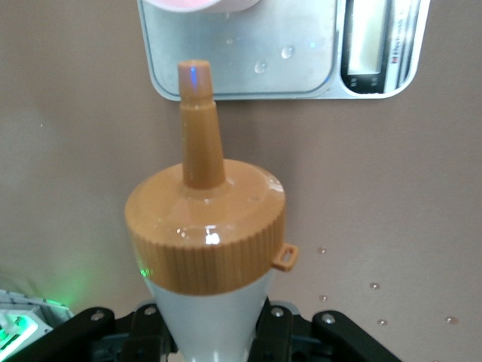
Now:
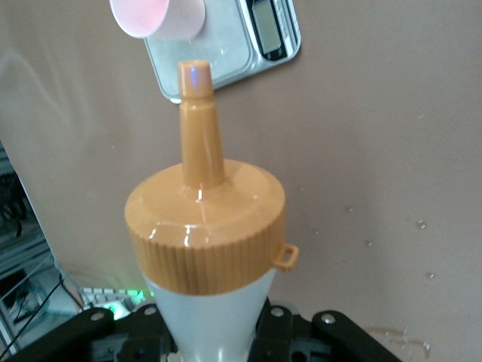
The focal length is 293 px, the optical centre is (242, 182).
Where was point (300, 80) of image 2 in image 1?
[377, 124]
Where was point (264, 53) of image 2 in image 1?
[348, 74]
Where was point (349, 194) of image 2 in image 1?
[383, 272]
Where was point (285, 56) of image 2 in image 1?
[379, 91]
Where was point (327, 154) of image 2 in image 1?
[374, 225]
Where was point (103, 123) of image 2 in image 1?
[26, 83]
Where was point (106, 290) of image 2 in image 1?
[13, 294]
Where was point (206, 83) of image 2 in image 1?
moved
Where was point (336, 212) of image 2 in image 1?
[357, 285]
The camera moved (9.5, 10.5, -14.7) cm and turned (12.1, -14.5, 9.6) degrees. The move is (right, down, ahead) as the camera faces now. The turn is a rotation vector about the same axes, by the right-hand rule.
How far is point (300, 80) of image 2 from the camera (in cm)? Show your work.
In image 1: (377, 124)
Lens distortion: small
Without the rotation = (377, 124) rotated by (-12.1, 14.5, -9.6) degrees = (466, 151)
Parallax in x = 466 − 300 = 166 px
Pixels from centre = 466 − 242 = 224 px
Depth = (focal length × move right − pixels from centre × move ahead) / parallax = (293 × 9.5 − 224 × (-14.7)) / 166 = (2783.5 − (-3292.8)) / 166 = 6076.3 / 166 = 36.6 cm
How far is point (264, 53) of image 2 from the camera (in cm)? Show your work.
In image 1: (348, 74)
Lens distortion: small
Without the rotation = (348, 74) rotated by (-12.1, 14.5, -9.6) degrees = (415, 108)
Parallax in x = 415 − 264 = 151 px
Pixels from centre = 415 − 242 = 173 px
Depth = (focal length × move right − pixels from centre × move ahead) / parallax = (293 × 9.5 − 173 × (-14.7)) / 151 = (2783.5 − (-2543.1)) / 151 = 5326.6 / 151 = 35.3 cm
